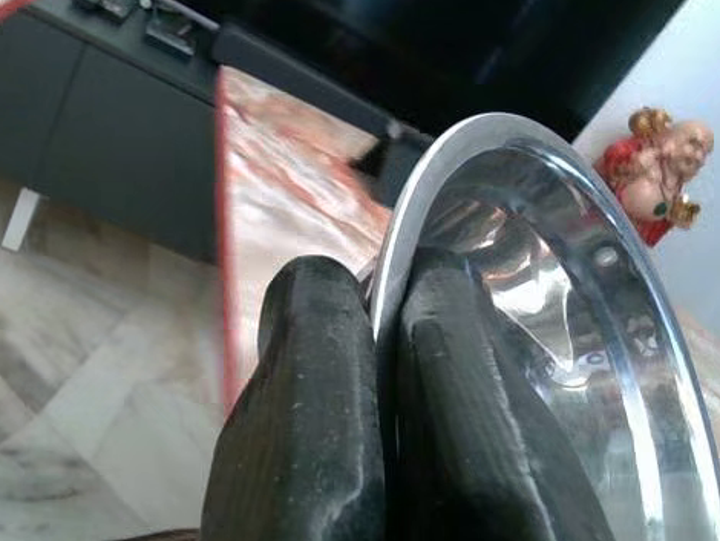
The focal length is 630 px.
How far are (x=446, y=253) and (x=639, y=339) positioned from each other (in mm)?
123

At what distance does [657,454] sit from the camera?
191mm

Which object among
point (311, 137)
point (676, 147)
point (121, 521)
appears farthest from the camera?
point (676, 147)

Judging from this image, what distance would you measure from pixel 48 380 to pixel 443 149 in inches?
46.97

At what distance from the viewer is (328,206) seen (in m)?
0.546

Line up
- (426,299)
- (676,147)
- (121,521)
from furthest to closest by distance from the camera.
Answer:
(676,147) → (121,521) → (426,299)

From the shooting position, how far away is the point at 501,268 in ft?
0.576

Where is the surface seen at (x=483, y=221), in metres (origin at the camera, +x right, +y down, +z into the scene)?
(0.032, -0.013, 0.163)

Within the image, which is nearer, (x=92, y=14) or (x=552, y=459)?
(x=552, y=459)

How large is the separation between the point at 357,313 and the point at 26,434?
1.118m

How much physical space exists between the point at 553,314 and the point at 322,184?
41.7cm

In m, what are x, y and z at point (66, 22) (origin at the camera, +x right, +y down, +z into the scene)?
(-0.486, -0.411, 0.982)

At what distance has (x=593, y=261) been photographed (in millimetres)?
187

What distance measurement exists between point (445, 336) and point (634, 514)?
0.492 feet

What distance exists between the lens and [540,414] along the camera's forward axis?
0.209 ft

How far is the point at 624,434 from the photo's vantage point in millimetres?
192

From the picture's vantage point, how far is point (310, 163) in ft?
2.029

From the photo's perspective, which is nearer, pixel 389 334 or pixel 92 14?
pixel 389 334

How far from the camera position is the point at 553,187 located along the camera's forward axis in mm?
169

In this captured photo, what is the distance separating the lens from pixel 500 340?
7.3 cm

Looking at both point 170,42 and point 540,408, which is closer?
point 540,408

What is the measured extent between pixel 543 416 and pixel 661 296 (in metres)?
0.143

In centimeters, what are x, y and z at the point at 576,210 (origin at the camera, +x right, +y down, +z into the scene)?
(6.1, -1.7, 17.7)
